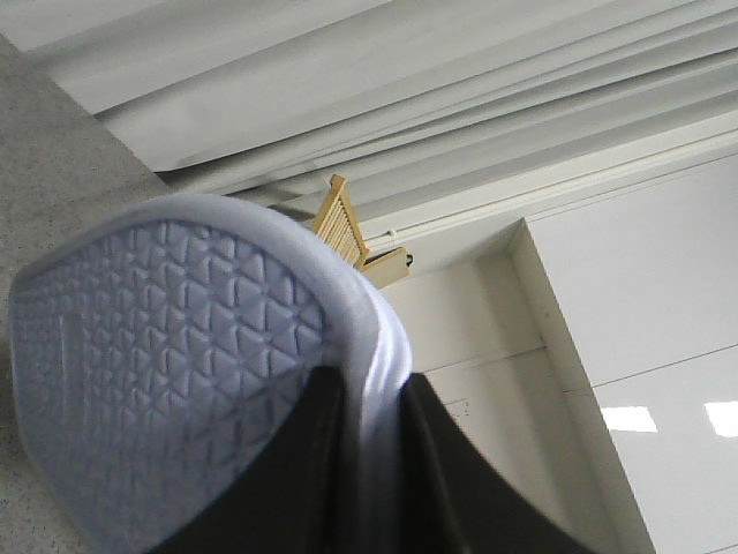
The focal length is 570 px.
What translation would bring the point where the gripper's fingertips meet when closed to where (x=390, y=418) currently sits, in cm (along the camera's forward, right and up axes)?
(-1.4, 0.4, 0.3)

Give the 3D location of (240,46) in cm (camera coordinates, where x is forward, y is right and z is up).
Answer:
(66.1, -15.0, 23.9)

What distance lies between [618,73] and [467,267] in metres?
1.084

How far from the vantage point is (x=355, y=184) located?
1140mm

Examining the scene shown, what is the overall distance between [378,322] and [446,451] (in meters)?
0.033

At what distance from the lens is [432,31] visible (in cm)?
75.5

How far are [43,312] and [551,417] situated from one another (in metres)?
1.898

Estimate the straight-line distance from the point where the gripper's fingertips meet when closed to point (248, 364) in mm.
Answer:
34

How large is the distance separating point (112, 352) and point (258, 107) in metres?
0.683

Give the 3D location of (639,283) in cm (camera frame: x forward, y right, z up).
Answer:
(153.0, 72.0, -7.9)

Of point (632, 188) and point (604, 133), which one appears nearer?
point (604, 133)

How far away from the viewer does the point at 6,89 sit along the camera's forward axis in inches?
21.15

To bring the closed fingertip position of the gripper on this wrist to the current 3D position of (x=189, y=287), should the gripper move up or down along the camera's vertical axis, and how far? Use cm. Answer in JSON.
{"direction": "up", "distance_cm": 2.4}

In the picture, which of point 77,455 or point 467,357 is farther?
point 467,357

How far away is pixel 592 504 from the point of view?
1809 millimetres

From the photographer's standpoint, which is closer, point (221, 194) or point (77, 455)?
point (77, 455)

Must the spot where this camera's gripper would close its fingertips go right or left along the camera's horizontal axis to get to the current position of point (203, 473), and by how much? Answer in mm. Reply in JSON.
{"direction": "left", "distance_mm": 40}

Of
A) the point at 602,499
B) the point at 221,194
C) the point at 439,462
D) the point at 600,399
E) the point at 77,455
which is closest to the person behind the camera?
the point at 439,462

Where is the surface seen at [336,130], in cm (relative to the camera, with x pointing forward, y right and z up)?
(92.8, -5.5, 20.1)

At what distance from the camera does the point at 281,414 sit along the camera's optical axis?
0.128 m

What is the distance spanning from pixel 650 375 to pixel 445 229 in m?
0.660

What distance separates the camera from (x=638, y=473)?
147.0 centimetres

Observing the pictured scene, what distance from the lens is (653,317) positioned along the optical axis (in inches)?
59.57

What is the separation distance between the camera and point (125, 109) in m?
0.755

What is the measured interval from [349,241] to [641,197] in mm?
868

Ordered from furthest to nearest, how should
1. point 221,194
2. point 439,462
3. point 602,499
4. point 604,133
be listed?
point 602,499 > point 604,133 > point 221,194 > point 439,462

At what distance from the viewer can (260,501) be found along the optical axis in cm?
7.0
